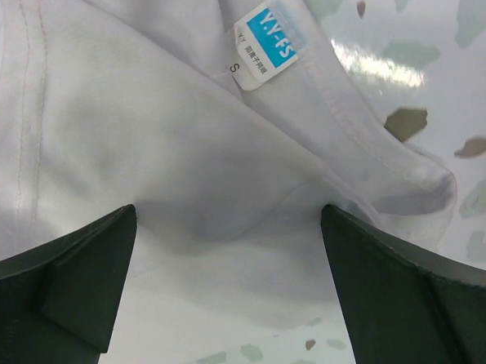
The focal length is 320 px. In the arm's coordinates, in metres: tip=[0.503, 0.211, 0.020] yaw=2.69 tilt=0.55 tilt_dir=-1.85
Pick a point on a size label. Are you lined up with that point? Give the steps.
Size label: pixel (267, 47)
Going straight down, the gripper lands at: (228, 211)
Gap right in the image ~ 0.016 m
Gap up in the image ~ 0.071 m
Image right, in the arm's axes = (cos(yaw), sin(yaw)) = (cos(2.69), sin(2.69)) = (-0.900, 0.436)
Image up, in the arm's axes = (-sin(yaw), cos(yaw)) = (-0.436, -0.900)
Move = gap right * image right + gap up * image up = 0.016 * (-0.900, 0.436) + 0.071 * (-0.436, -0.900) = (-0.045, -0.057) m
New position = tip + move = (0.503, 0.211) + (-0.045, -0.057) = (0.458, 0.154) m
Distance to move = sqrt((-0.045)**2 + (-0.057)**2) = 0.073 m
Lined up (within 0.02 m)? 0.073 >= 0.02, so no
